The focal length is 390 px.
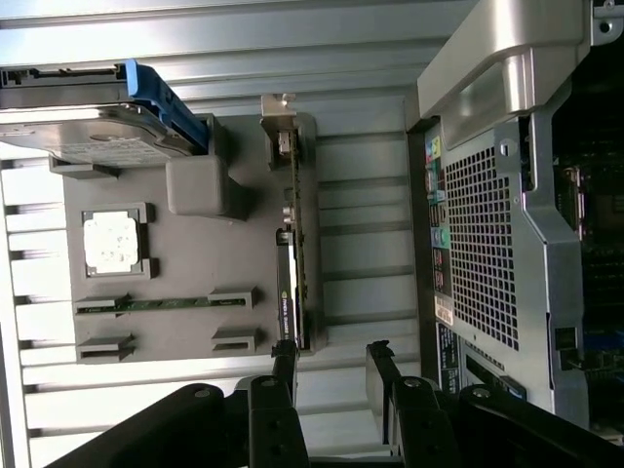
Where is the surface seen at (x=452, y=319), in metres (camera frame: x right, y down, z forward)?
(0.107, 0.061, 0.288)

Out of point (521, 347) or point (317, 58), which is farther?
point (317, 58)

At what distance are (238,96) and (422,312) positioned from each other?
0.246 m

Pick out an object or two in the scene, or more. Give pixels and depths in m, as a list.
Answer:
- gpu (297, 244): 0.258 m

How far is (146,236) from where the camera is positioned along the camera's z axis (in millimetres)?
330

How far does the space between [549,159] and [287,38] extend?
24.3 cm

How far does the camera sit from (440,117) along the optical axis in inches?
11.13

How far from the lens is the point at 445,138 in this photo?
0.918 ft

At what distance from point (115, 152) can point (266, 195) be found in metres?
0.121

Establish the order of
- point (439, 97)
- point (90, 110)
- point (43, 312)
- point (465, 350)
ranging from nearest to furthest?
point (90, 110), point (439, 97), point (465, 350), point (43, 312)

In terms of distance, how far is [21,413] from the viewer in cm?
34.3

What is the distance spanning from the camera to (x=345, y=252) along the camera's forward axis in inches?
13.36

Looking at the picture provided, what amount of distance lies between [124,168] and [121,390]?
199 mm

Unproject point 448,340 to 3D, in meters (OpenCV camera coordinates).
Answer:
(0.117, 0.086, 0.324)

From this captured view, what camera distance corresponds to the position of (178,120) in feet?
0.740

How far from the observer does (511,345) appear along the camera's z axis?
20.7 cm

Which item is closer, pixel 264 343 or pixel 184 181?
pixel 184 181

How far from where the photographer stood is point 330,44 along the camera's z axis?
334mm
